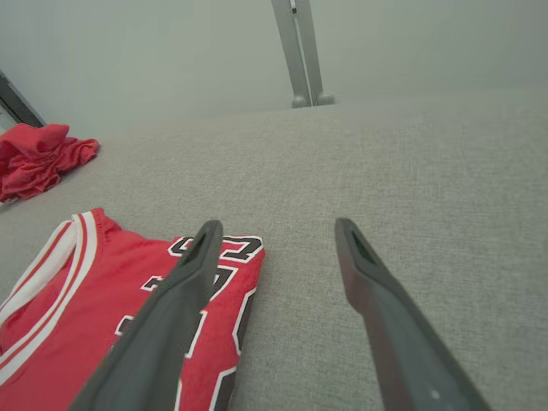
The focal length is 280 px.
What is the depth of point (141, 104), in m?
0.887
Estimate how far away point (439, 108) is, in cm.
30.9
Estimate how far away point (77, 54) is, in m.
0.814
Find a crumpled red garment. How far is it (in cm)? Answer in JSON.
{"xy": [25, 162], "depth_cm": 41.3}
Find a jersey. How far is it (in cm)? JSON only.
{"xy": [91, 297], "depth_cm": 20.9}
